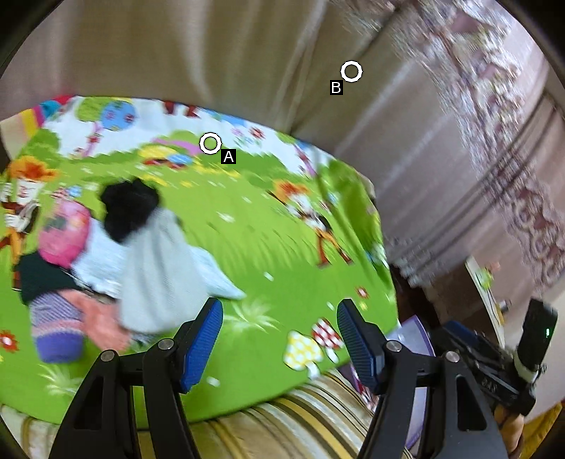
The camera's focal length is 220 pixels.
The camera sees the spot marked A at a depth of 491 millimeters.
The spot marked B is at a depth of 415 millimeters.
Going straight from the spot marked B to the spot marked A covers 426 millimeters.
